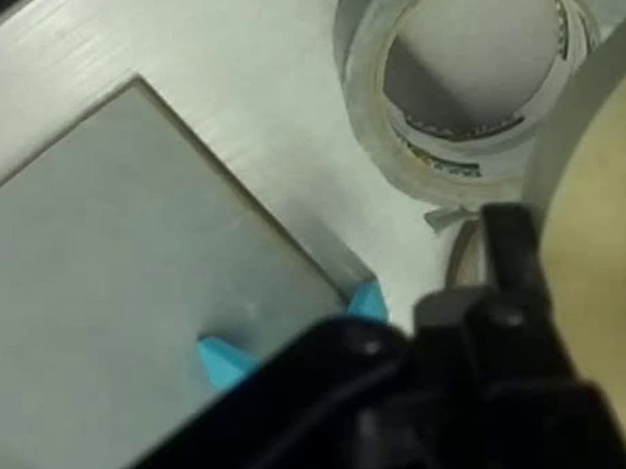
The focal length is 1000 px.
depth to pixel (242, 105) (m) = 0.393
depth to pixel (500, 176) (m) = 0.364
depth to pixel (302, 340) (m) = 0.123
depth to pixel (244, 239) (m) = 0.415
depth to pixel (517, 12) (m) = 0.380
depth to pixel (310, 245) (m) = 0.426
